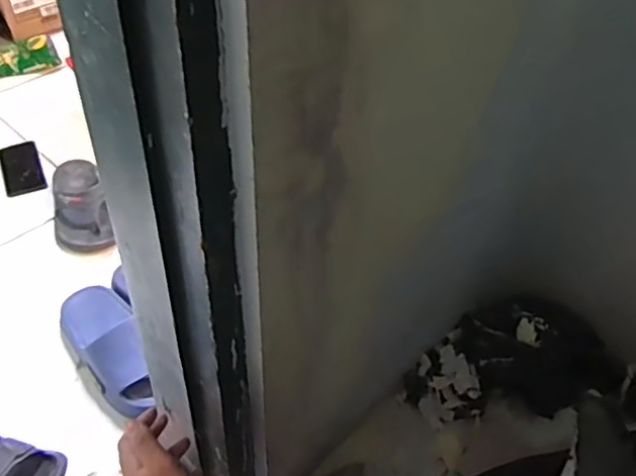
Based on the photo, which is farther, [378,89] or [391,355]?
[391,355]

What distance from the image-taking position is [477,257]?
3.031 feet

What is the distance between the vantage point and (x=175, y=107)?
374 millimetres

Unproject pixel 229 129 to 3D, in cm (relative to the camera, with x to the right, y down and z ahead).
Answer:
(-5.7, -7.0, 39.8)

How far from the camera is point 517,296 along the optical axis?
3.122ft

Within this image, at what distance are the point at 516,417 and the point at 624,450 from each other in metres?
0.196

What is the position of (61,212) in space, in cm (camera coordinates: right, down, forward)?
(-47.8, -4.7, 114.4)

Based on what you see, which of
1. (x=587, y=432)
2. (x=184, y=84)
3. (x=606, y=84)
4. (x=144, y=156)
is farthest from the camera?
(x=606, y=84)

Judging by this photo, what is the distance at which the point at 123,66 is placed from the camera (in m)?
0.371

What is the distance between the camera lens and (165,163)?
0.418 metres

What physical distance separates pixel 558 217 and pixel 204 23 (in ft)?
2.289

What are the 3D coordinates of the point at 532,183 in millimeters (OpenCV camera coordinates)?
(304, -78, 900)

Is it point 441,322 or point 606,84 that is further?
point 441,322

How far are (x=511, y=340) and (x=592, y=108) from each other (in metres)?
0.336

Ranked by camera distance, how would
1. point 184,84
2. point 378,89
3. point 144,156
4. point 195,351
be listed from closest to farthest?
point 184,84 < point 144,156 < point 378,89 < point 195,351

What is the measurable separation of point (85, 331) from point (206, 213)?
586 millimetres

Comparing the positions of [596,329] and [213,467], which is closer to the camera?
[213,467]

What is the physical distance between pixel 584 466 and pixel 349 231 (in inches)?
14.20

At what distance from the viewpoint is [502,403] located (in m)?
0.884

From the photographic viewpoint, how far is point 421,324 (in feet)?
2.961

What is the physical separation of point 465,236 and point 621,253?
0.209m

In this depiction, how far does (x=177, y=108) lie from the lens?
0.372 m

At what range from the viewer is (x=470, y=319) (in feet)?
3.121
